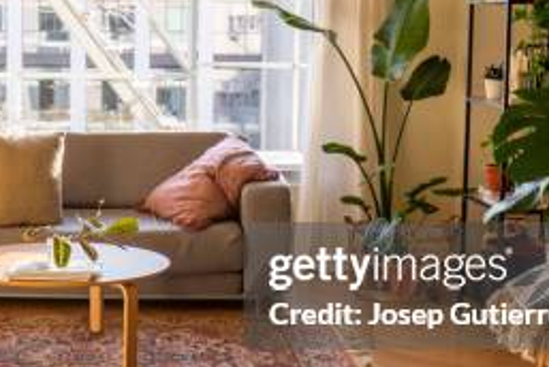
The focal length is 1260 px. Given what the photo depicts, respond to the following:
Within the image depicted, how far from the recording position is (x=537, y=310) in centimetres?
401

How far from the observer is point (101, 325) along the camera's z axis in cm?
504

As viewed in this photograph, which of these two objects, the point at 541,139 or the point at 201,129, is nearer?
the point at 541,139

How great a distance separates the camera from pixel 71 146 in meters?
5.90

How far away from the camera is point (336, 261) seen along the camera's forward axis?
6.35m

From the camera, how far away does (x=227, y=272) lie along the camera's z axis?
5389mm

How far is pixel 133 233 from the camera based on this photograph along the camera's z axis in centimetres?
489

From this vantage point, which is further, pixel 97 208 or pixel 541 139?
pixel 97 208

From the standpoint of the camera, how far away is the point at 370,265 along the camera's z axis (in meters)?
5.84

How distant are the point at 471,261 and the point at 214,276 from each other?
1278mm

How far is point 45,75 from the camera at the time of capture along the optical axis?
21.0 feet

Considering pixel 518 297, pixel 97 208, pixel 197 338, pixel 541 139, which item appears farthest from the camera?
pixel 97 208

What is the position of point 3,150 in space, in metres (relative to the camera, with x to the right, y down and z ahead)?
(-1.18, -0.14, 5.40)

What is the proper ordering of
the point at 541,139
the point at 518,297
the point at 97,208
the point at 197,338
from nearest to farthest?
the point at 541,139
the point at 518,297
the point at 197,338
the point at 97,208

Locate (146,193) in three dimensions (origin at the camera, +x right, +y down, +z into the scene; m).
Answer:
(-0.60, 0.05, 5.90)

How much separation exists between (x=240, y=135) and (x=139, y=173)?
82 cm

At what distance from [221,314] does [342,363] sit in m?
0.83

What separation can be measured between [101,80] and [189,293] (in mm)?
1527

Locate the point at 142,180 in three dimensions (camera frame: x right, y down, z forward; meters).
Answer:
(-0.62, -0.01, 5.90)

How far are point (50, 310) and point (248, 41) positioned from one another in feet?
6.22

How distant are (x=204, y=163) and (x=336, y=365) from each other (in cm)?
132

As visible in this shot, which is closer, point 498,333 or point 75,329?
point 498,333

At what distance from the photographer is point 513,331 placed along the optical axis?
4.05m
